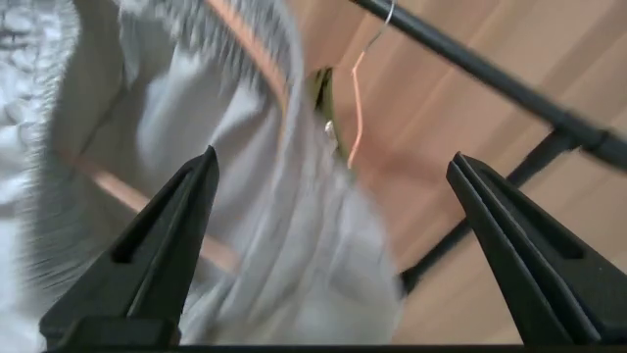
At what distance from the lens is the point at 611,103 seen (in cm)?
53.3

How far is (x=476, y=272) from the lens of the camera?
0.797 m

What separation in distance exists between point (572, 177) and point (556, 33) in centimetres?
28.2

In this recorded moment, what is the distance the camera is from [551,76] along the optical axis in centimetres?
53.5

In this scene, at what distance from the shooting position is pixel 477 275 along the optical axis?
0.799 metres

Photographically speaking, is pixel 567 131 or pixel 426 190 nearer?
pixel 567 131

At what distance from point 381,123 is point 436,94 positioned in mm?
122

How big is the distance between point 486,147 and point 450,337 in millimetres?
633

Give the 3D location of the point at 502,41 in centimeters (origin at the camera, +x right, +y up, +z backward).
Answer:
(32.3, 23.0, -53.5)

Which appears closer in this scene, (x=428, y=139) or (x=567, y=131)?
(x=567, y=131)

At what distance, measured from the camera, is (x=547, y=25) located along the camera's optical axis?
19.90 inches

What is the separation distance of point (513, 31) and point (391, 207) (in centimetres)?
43.1

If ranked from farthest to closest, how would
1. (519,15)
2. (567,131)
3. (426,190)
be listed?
(426,190)
(519,15)
(567,131)

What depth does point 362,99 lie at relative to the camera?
2.198 feet

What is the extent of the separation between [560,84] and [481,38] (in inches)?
6.13

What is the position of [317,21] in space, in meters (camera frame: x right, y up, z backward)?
(0.011, 0.307, -0.625)

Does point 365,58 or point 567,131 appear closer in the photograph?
point 567,131

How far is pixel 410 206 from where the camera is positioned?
2.487 ft

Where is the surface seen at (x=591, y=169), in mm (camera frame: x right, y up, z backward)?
(532, 14, -598)

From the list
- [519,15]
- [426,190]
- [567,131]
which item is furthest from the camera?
[426,190]

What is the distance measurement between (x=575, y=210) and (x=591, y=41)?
333mm

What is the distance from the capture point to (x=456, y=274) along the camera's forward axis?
2.691 feet

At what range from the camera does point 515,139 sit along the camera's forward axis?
0.610 meters
